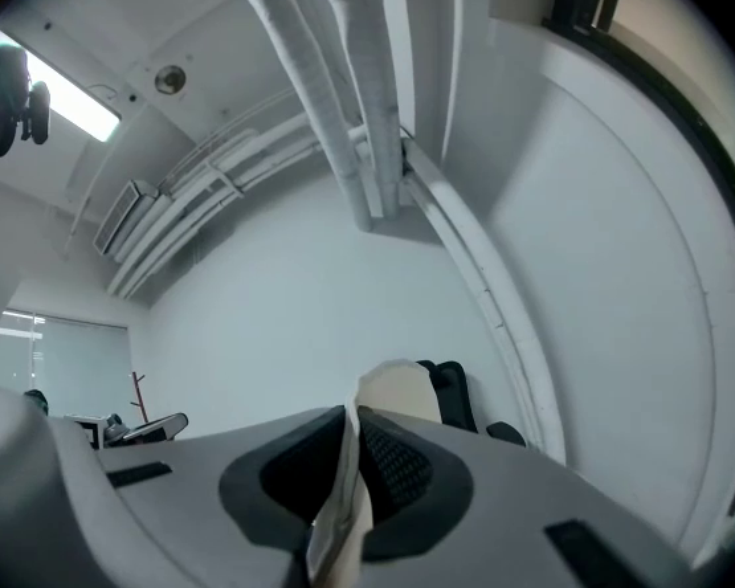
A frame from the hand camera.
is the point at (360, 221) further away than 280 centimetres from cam nope
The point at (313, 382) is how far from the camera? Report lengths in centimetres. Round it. approx. 114 centimetres
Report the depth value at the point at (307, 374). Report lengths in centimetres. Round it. approx. 116 centimetres
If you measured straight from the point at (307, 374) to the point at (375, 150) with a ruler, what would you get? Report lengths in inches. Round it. approx. 50 inches
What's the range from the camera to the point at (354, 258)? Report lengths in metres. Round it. approx. 1.30 metres
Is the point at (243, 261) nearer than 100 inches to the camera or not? yep
